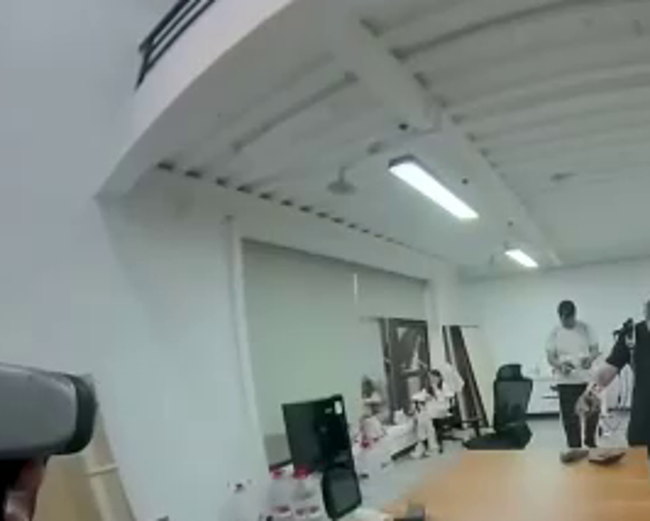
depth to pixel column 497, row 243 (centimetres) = 506
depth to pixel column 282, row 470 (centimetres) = 339
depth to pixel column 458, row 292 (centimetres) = 572
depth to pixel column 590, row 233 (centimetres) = 472
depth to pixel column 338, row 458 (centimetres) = 334
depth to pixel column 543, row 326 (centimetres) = 479
